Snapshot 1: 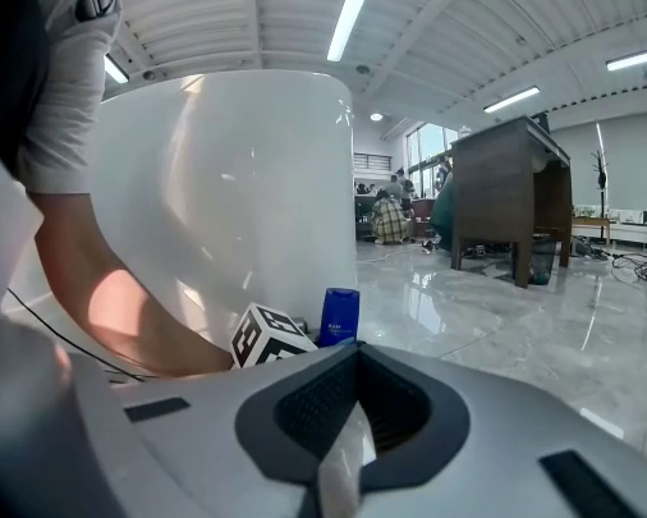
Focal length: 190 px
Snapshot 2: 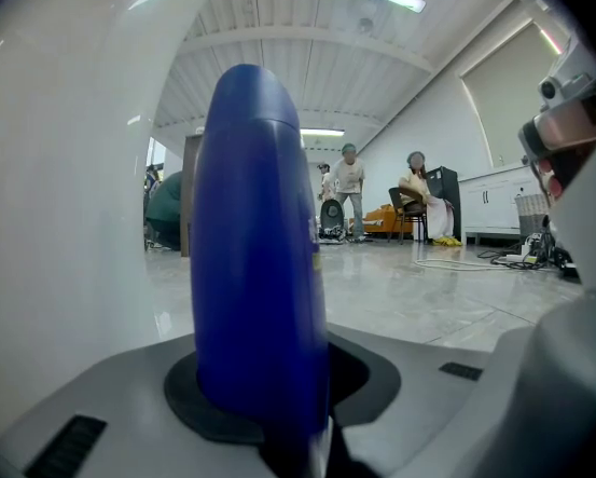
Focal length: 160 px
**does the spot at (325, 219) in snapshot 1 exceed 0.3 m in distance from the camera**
Yes.

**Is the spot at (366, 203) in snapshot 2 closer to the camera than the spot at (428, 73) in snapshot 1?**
No.

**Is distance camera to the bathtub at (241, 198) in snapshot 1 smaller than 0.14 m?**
No.

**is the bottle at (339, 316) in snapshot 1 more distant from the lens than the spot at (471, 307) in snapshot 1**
No.

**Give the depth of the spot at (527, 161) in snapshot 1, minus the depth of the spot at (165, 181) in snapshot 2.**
-0.568 m.

